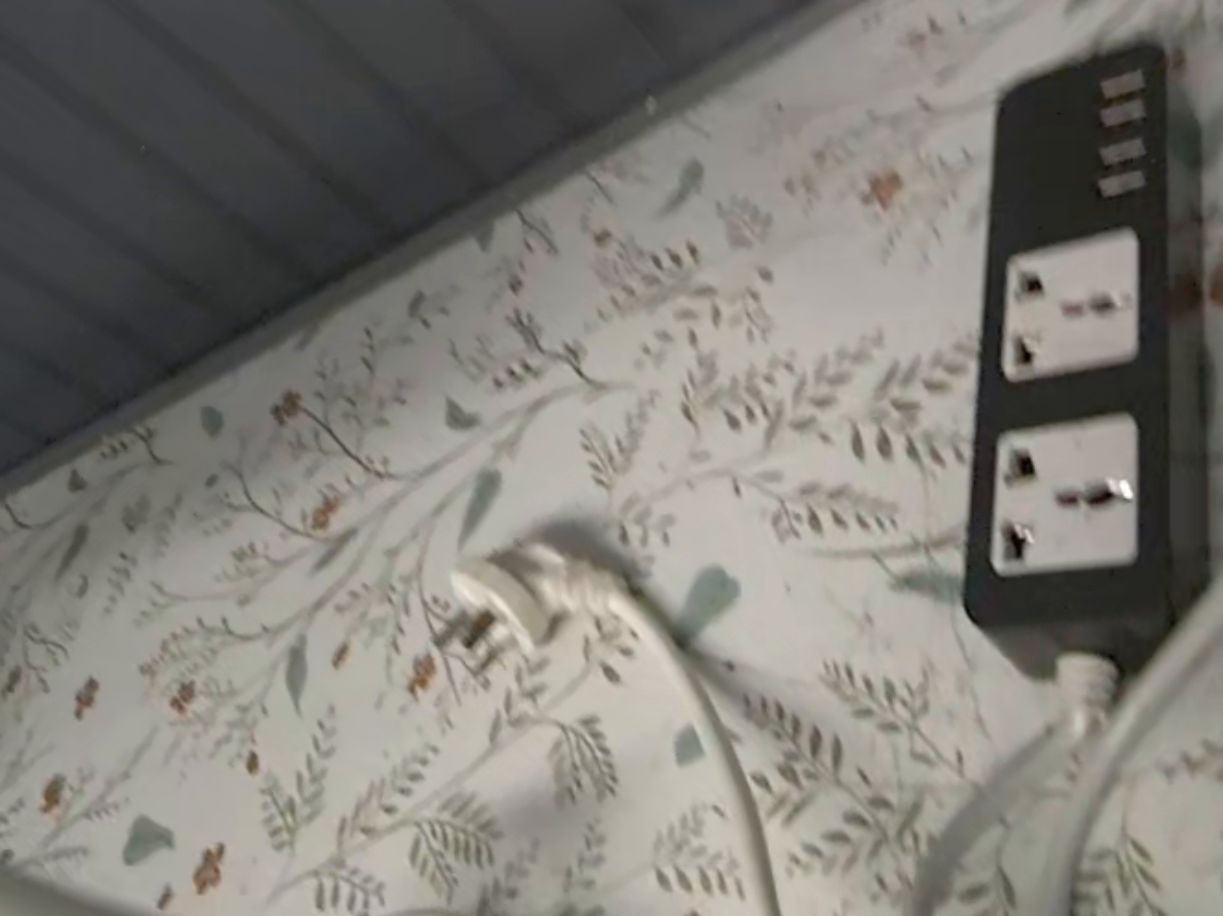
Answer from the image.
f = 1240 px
Before the grasp: does the black power strip fit within a 3 in grip aperture?
yes
Give me a length estimate for the black power strip.
~6.2 in
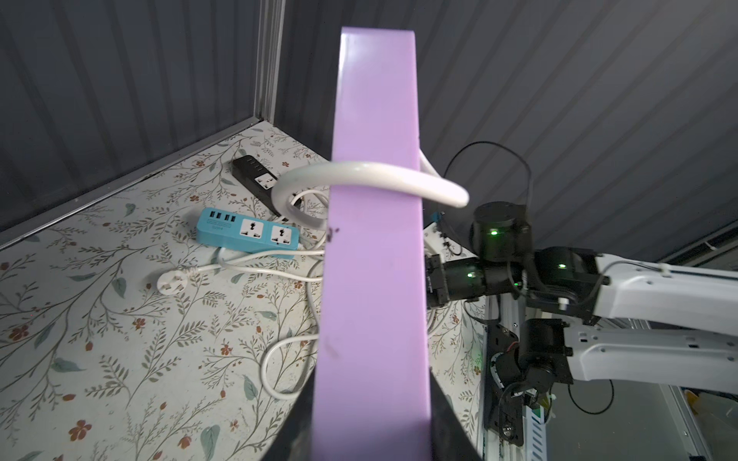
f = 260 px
Before the grasp: does the blue power strip at pixel (239, 232) fit within a 3 in grip aperture?
yes
